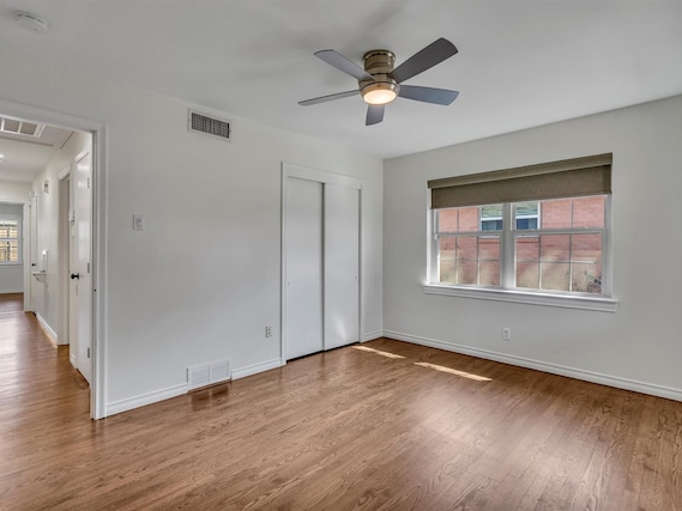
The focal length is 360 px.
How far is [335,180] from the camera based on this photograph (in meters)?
4.41

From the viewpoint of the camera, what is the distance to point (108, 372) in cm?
268

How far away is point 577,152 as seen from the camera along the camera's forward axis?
3472mm

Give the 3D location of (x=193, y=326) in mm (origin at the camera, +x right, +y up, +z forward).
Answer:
(-1283, -615, 3160)

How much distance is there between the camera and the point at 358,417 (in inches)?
106

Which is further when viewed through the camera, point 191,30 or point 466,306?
point 466,306

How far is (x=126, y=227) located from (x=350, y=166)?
106 inches

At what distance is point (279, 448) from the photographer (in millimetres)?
2279

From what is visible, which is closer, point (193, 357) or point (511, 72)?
point (511, 72)

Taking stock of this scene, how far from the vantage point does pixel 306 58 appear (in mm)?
2370

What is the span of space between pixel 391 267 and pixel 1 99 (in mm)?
4071

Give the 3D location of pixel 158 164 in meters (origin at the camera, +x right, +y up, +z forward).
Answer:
(-1.47, 0.74, 2.93)

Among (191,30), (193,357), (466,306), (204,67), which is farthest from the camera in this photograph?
(466,306)

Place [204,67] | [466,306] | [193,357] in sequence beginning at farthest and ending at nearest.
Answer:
[466,306] > [193,357] > [204,67]

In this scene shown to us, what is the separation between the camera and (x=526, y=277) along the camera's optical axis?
155 inches

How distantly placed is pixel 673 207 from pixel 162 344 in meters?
4.33

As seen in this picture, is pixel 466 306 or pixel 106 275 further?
pixel 466 306

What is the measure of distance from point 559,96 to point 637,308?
1936 mm

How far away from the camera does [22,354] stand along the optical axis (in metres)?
4.12

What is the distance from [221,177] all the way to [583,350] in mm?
3747

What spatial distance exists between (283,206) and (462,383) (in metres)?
2.47

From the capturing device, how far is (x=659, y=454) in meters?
2.22

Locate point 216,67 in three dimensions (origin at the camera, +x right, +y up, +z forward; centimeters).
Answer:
(-86, 129, 250)
